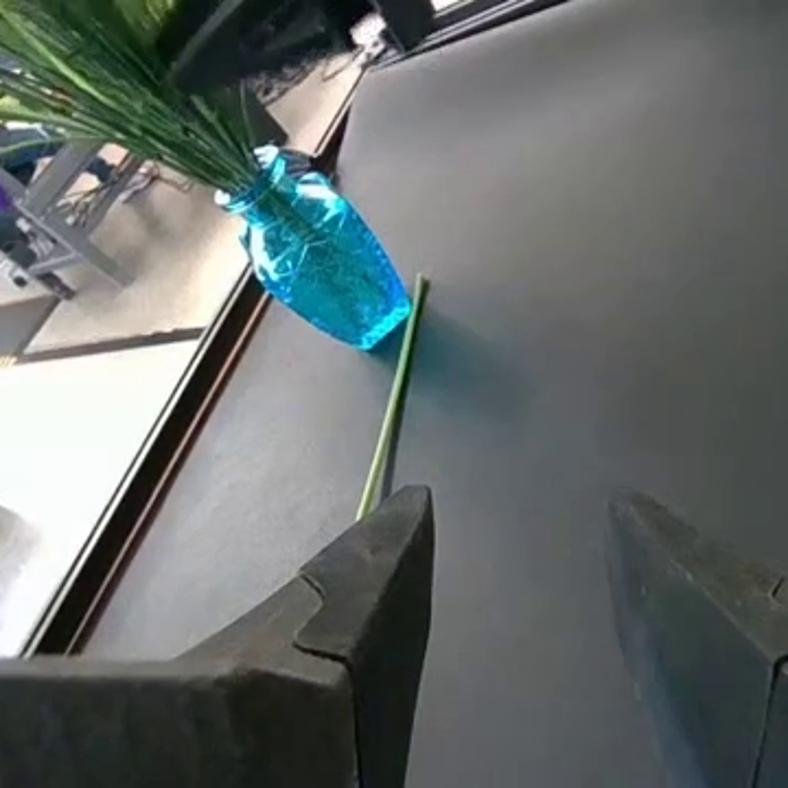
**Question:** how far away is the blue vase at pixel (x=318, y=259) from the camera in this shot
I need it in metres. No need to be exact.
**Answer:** roughly 0.40 m

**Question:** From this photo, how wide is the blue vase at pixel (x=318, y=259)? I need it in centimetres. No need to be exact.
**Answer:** roughly 7 cm

